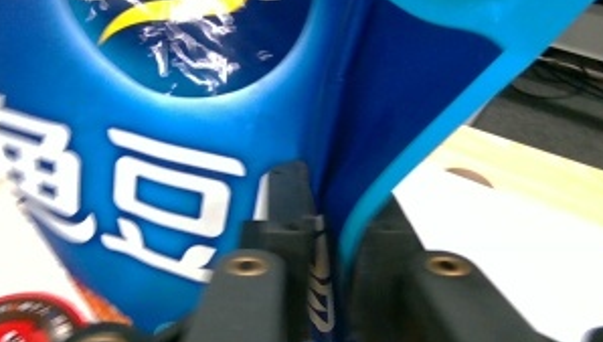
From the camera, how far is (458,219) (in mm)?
305

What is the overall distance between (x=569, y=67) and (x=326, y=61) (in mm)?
1974

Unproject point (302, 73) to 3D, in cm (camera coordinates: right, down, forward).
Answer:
(0.0, -2.5, 11.4)

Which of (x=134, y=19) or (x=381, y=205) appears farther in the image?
(x=134, y=19)

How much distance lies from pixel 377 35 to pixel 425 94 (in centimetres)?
1.7

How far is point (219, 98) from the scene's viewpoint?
0.125m

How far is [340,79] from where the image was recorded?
99mm

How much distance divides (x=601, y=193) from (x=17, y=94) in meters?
0.386

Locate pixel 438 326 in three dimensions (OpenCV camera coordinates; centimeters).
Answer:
(1.9, 2.1, 6.0)

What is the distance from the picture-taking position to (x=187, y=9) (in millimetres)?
121

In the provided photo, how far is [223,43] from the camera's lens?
0.121m

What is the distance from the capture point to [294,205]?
9.1 centimetres

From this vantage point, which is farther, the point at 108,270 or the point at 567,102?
the point at 567,102

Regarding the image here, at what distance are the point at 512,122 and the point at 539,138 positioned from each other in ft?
0.320

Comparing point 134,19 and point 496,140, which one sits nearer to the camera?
point 134,19

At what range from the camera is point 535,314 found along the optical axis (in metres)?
0.254

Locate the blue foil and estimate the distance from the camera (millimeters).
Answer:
(158,92), 127 millimeters

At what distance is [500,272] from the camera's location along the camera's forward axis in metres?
0.274
